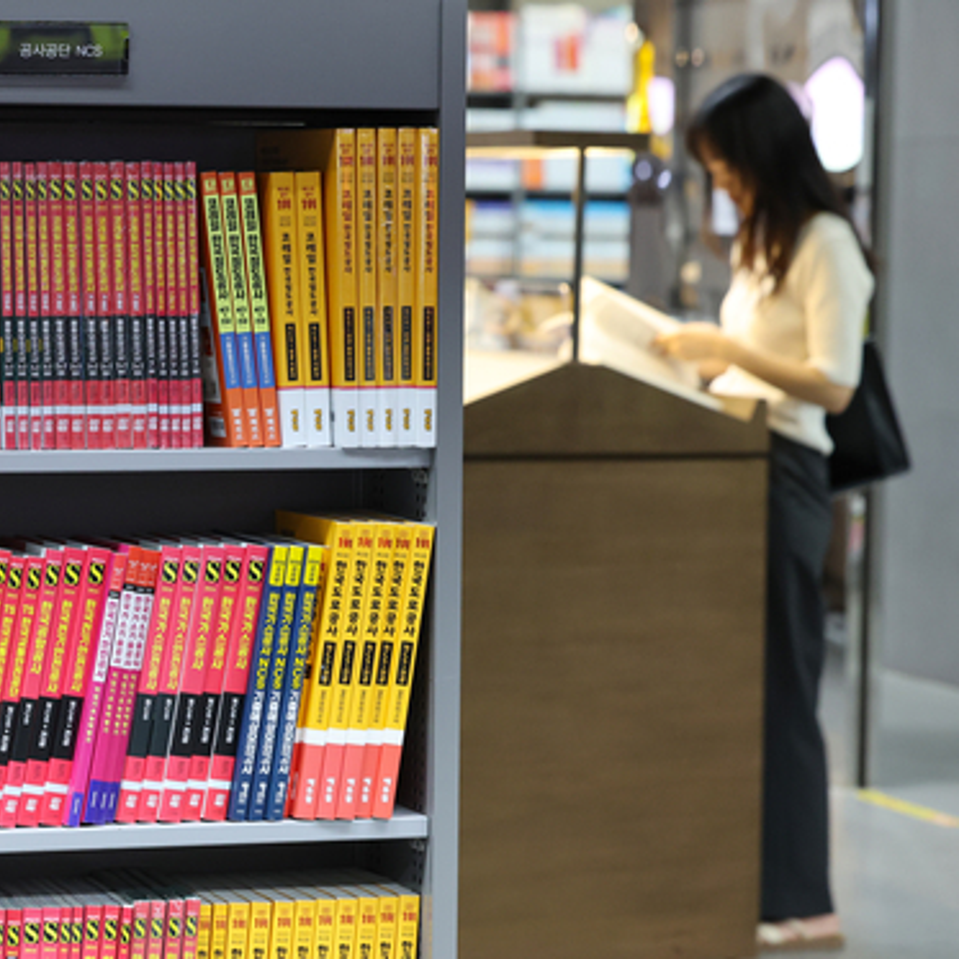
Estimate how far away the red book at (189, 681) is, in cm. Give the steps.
Edge pixels: (216, 542), (168, 822)
Physical span ≈ 25.1 cm
Span in the image = √((216 − 168)² + (822 − 542)²) = 284 px
Focal length ≈ 3200 px
Depth = focal length × physical span / span in the image = 3200 × 25.1 / 284 = 282.8 cm
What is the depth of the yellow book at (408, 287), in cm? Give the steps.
Edge pixels: (408, 127), (408, 445)
Physical span ≈ 28.2 cm
Span in the image = 445 − 127 = 318 px
Depth = focal length × physical span / span in the image = 3200 × 28.2 / 318 = 283.8 cm
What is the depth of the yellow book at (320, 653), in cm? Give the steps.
Edge pixels: (314, 515), (314, 817)
Physical span ≈ 26.9 cm
Span in the image = 817 − 515 = 302 px
Depth = focal length × physical span / span in the image = 3200 × 26.9 / 302 = 285.0 cm
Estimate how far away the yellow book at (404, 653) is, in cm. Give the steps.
Edge pixels: (423, 523), (382, 819)
Physical span ≈ 26.8 cm
Span in the image = √((423 − 382)² + (819 − 523)²) = 299 px
Depth = focal length × physical span / span in the image = 3200 × 26.8 / 299 = 286.8 cm
